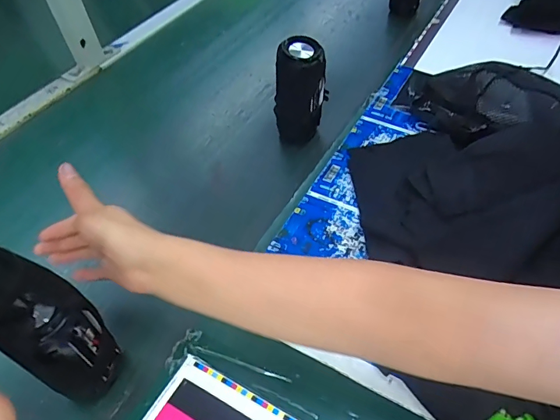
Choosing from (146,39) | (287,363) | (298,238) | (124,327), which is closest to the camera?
(287,363)

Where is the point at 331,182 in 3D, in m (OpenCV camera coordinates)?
(0.070, -0.037, 0.573)

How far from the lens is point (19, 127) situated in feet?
2.263

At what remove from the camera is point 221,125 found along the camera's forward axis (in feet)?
2.191

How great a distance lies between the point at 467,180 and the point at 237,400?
34.0 centimetres

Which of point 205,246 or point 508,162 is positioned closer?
point 205,246

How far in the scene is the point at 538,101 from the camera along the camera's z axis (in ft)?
1.854

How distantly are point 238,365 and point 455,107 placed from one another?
18.48 inches

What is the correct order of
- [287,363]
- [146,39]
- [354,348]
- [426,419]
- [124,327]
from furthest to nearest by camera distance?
[146,39]
[124,327]
[287,363]
[426,419]
[354,348]

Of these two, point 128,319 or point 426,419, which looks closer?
point 426,419

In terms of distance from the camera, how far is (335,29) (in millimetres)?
835

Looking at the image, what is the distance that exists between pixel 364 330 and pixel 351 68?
2.046ft

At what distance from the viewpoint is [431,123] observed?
0.625m

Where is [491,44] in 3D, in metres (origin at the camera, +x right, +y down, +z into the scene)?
(0.407, -0.319, 0.817)

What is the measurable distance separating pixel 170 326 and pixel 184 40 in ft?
2.004

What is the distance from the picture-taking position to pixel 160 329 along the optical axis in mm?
455

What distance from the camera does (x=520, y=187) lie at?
452 mm

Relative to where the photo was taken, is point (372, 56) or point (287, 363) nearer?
point (287, 363)

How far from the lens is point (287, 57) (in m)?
0.534

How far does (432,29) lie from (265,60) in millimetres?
323

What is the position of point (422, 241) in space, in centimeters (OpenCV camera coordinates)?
(15.8, 3.4, 47.0)

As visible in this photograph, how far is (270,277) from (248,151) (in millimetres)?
343

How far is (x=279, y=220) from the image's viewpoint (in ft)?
1.757
